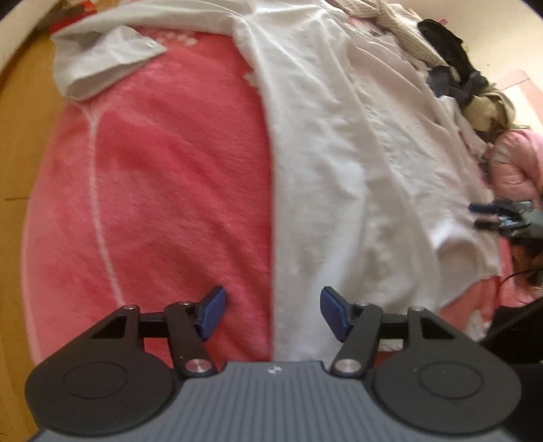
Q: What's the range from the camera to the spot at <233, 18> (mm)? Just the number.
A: 229
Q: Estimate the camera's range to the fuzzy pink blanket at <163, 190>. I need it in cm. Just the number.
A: 17.0
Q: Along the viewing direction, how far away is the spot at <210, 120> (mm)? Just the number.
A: 199
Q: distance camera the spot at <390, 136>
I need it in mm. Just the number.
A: 316
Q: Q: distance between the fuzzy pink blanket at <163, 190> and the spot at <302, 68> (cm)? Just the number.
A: 23.5
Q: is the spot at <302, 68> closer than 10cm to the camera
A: no
